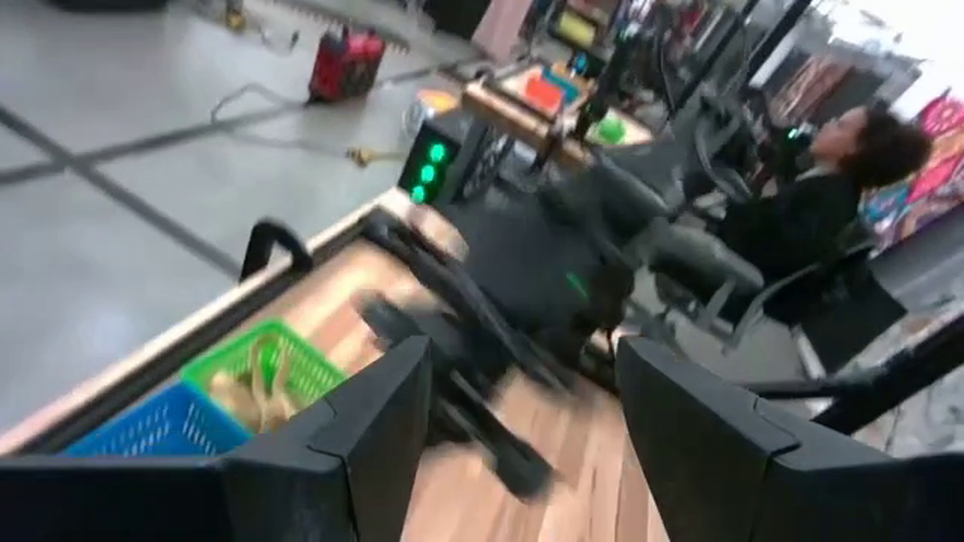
In the image from the wrist camera, what shift lines the gripper up on the blue basket seen at column 175, row 426 (m)? Count left and down as positive. -> +0.286, +0.218
What is the depth gap between the gripper fingertips and the blue basket seen at column 175, row 426, along the approach direction only (m)? -> 0.260
